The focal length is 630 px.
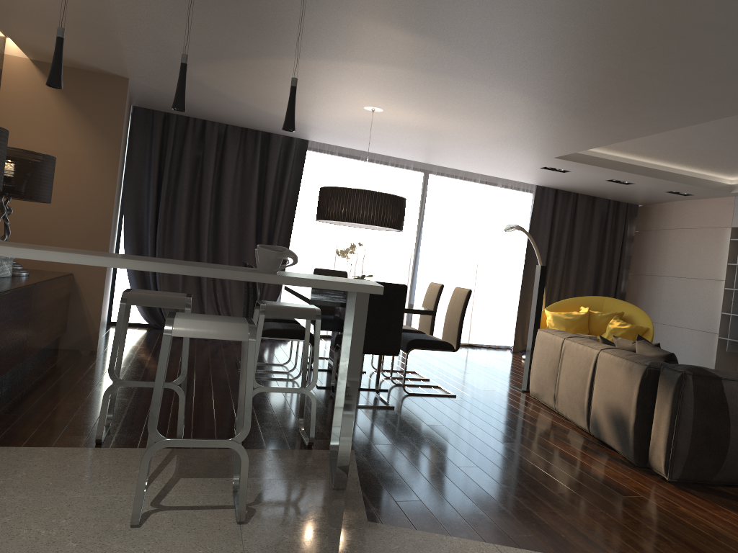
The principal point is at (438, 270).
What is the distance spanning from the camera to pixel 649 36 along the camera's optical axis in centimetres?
343

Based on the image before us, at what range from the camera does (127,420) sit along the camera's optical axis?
376 centimetres

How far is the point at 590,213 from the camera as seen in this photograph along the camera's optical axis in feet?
32.7

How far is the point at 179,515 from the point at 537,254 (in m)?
6.53

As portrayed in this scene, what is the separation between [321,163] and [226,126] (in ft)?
4.20

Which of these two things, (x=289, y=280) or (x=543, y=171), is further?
(x=543, y=171)

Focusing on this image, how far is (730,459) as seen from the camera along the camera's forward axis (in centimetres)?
378

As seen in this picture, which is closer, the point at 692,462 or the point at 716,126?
the point at 692,462

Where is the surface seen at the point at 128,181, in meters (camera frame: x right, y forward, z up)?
(-3.55, 7.26, 1.01)

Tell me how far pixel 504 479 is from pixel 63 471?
2172 mm

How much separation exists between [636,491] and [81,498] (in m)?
2.78

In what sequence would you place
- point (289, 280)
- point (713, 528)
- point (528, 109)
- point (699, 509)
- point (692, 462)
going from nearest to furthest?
1. point (289, 280)
2. point (713, 528)
3. point (699, 509)
4. point (692, 462)
5. point (528, 109)

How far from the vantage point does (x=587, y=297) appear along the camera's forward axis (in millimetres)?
8510

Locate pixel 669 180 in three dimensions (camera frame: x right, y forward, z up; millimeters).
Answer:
(2789, 7670, 1088)

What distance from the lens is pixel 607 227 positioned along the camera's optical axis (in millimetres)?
10032

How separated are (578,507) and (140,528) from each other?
2017 millimetres

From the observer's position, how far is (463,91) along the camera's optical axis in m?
4.89

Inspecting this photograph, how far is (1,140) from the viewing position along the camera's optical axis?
362cm

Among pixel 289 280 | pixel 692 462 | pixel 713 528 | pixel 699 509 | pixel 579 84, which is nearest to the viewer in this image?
pixel 289 280

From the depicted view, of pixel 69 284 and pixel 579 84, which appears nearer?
pixel 579 84

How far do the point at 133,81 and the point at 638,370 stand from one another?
508 cm

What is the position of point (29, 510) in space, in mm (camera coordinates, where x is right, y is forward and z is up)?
(-1579, 2443, -928)

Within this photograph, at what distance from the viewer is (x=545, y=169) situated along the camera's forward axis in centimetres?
791
